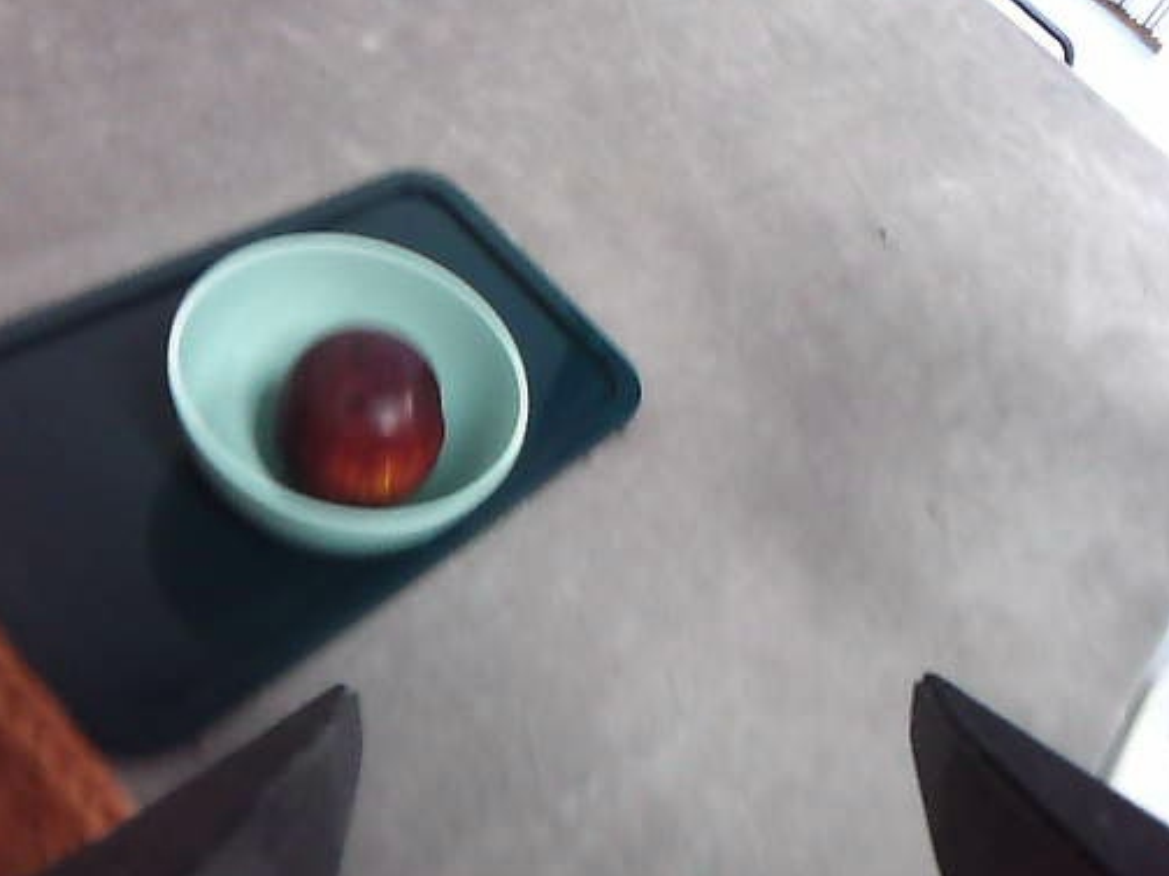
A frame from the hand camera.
For my lab report, what is the width of the dark maroon plum?
1: 0.6 cm
2: 5.5 cm
3: 2.6 cm
4: 1.2 cm
2
Range to the black tray?
1: 21.1 cm
2: 12.8 cm
3: 34.9 cm
4: 7.7 cm
3
camera to the teal bowl distance pls
1: 23.2 cm
2: 39.2 cm
2
